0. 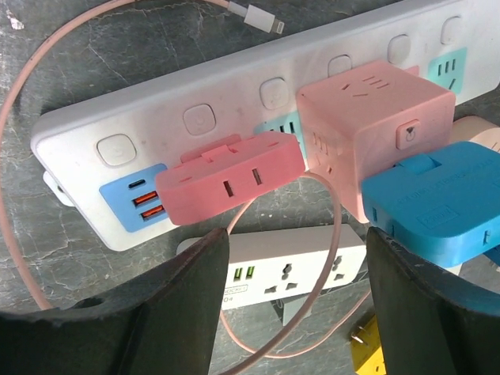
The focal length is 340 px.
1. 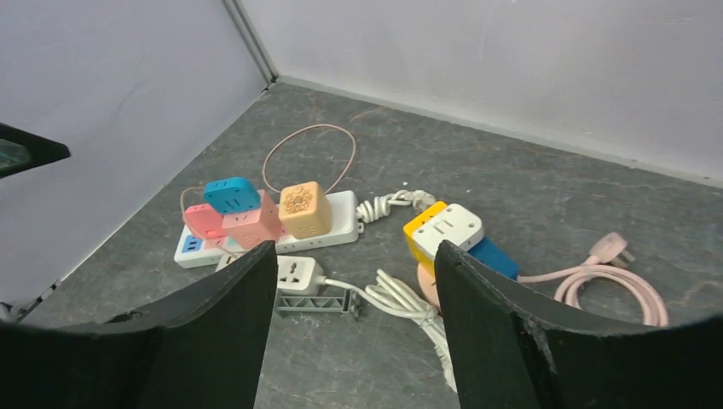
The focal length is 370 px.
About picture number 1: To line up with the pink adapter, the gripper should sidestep left.
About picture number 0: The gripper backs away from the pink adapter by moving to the left.
